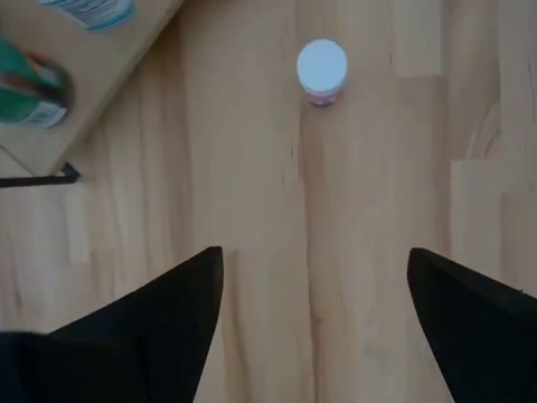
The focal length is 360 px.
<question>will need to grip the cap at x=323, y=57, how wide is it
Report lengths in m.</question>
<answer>I'd put it at 0.038 meters.</answer>
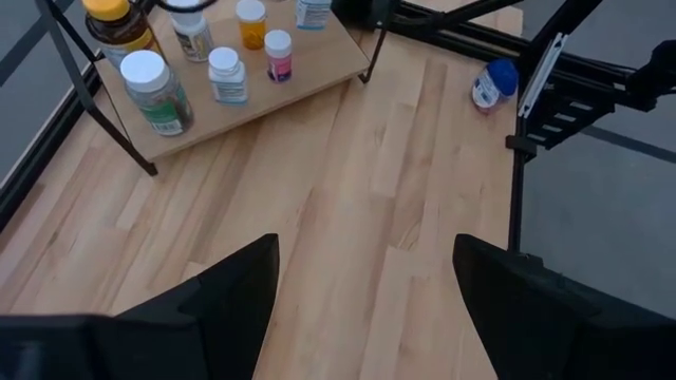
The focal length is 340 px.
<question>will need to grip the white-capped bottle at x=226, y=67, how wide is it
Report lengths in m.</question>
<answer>I'd put it at 0.049 meters.</answer>
